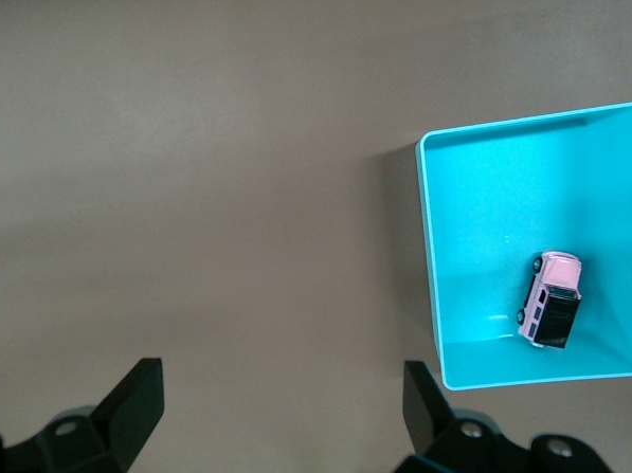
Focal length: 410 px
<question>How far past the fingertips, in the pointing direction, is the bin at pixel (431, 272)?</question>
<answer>~33.2 cm</answer>
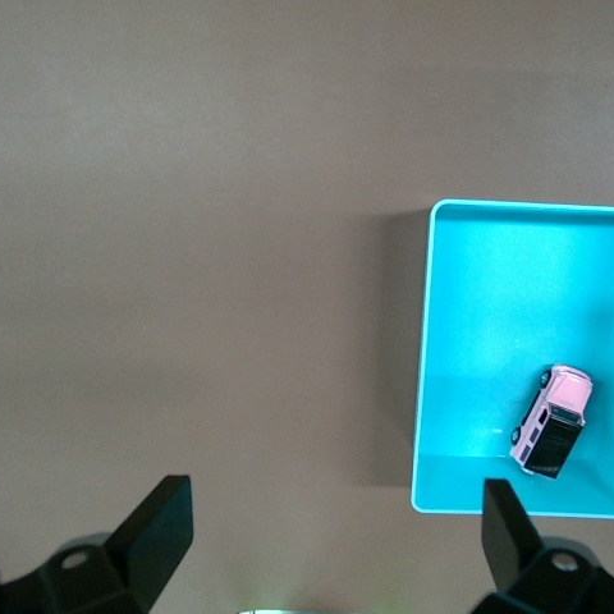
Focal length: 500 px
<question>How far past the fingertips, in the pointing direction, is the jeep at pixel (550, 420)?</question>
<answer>~34.1 cm</answer>
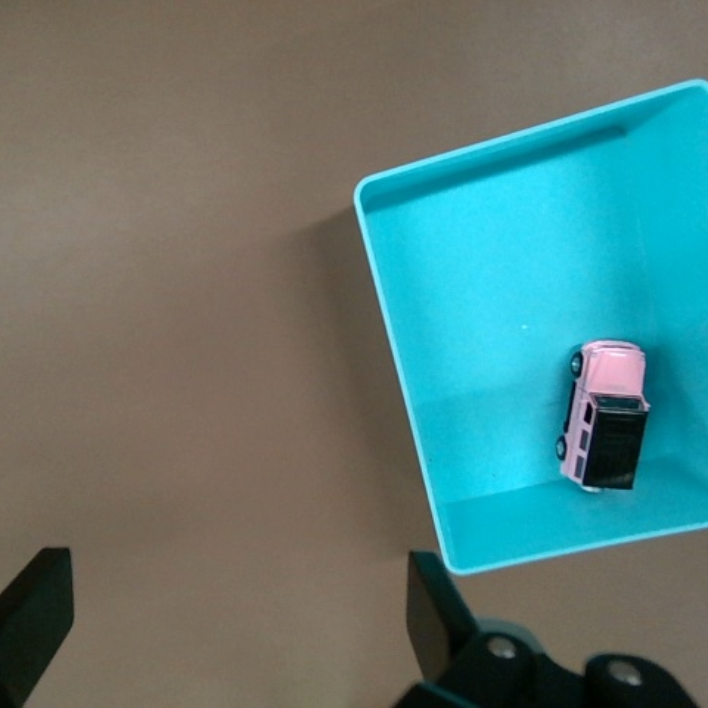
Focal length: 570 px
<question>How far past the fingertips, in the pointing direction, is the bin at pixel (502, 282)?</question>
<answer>~33.6 cm</answer>
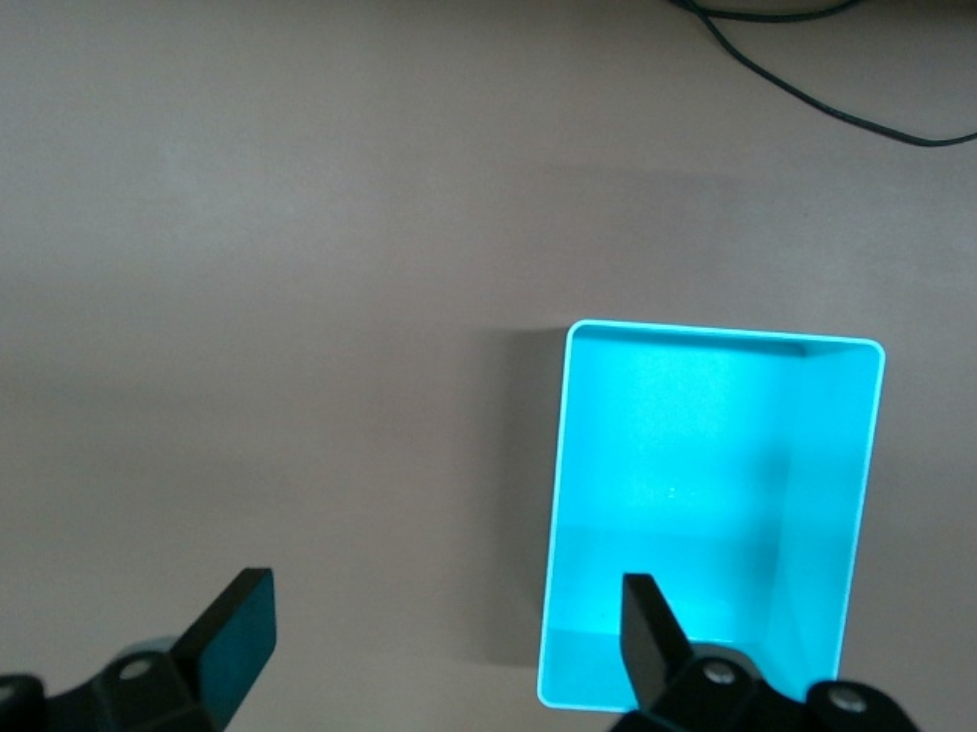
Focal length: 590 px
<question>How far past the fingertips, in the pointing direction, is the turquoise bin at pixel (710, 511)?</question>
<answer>~37.1 cm</answer>
